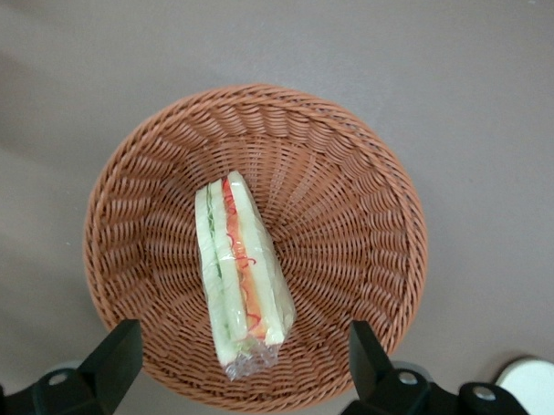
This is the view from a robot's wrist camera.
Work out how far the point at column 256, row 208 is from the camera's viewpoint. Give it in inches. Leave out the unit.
12.3

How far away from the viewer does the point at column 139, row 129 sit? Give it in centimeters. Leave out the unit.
28.1

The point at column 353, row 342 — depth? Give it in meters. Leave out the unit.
0.136

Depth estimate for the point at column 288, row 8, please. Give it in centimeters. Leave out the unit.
31.3

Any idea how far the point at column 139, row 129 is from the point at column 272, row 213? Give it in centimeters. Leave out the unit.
13.5

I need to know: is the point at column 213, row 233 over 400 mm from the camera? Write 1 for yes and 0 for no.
0

